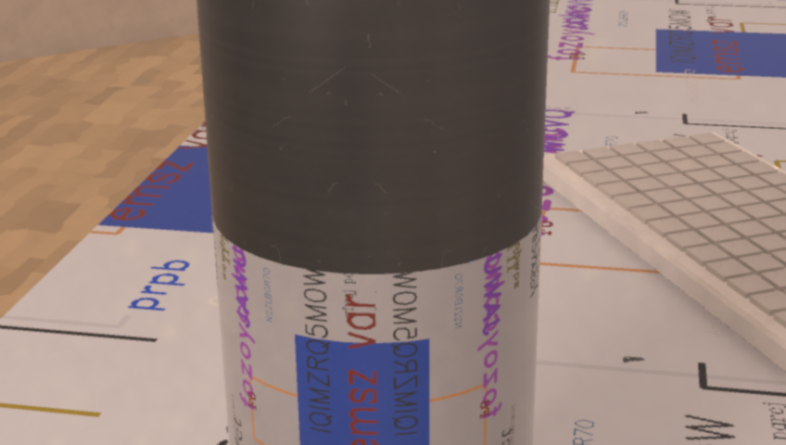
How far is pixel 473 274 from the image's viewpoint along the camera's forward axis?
30.1 centimetres

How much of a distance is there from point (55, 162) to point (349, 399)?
2.468 m

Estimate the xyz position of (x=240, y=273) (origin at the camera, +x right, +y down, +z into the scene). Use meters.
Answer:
(-0.038, 0.013, 0.311)

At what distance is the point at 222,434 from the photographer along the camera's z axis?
0.513 metres

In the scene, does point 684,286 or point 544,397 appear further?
point 684,286

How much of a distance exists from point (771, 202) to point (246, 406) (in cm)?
44.5

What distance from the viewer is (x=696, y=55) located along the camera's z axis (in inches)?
40.60

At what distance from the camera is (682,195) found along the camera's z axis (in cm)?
70.5

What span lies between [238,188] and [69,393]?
27.8 cm

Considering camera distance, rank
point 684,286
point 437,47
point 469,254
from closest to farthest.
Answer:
1. point 437,47
2. point 469,254
3. point 684,286

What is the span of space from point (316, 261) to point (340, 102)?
41 millimetres

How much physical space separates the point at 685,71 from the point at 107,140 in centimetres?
200.7

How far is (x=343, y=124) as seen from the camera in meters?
0.279

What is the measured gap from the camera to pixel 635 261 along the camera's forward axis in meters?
0.663

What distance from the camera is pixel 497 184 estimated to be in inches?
11.68

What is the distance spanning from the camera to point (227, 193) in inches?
12.07

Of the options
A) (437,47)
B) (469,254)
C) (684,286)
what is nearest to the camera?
(437,47)

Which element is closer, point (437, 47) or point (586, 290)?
point (437, 47)

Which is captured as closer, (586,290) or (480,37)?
(480,37)

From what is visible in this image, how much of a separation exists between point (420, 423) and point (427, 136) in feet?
0.248

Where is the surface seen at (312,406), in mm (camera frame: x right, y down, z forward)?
(-20, 46, 311)

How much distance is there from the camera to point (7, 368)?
1.855ft

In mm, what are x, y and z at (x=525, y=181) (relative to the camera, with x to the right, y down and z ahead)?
(33, -10, 306)
